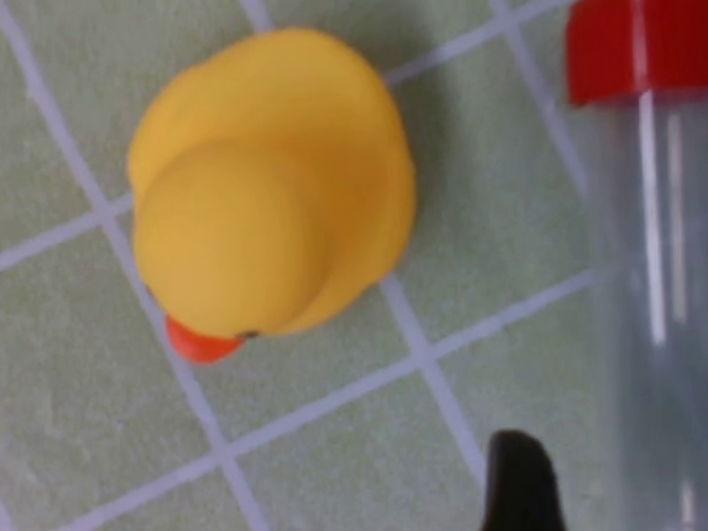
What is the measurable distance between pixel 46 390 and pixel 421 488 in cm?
6.9

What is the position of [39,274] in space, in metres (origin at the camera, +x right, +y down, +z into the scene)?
(-0.055, 0.002, 0.155)

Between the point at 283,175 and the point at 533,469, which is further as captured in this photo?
the point at 283,175

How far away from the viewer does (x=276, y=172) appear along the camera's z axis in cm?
12.2

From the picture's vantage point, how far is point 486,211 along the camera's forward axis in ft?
0.518

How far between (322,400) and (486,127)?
0.189 ft

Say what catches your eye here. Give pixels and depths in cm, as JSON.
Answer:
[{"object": "red cap", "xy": [661, 36], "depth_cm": 13.7}]

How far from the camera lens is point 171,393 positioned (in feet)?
0.512

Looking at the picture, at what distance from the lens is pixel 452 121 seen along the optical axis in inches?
6.21

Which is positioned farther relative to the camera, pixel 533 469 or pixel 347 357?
pixel 347 357

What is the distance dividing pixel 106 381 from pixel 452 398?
0.062m

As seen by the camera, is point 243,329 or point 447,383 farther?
point 447,383

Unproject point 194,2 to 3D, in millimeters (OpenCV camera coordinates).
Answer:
(-28, -47, 156)

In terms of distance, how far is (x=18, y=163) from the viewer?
0.155m

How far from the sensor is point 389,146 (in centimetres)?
13.8

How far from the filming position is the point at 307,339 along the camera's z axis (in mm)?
157

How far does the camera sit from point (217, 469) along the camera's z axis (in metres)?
0.157

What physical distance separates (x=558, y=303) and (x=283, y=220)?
0.063m
